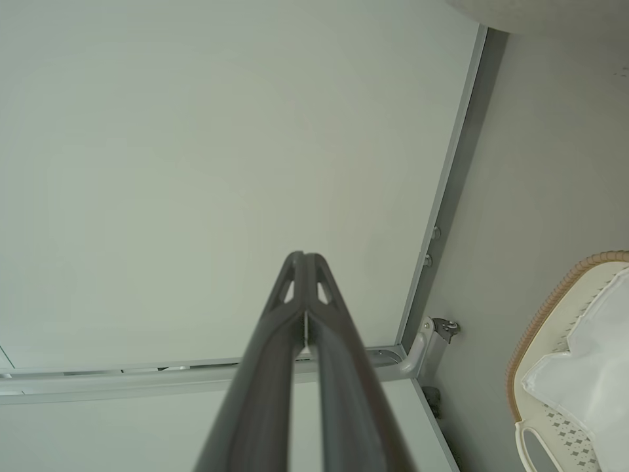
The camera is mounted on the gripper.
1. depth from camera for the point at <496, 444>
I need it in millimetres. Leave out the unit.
703
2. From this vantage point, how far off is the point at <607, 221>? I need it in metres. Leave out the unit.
0.471
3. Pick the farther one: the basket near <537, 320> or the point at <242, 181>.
point at <242, 181>
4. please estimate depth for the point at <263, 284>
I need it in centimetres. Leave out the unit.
84.2
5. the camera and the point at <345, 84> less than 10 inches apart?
nope
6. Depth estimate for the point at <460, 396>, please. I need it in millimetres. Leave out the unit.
830
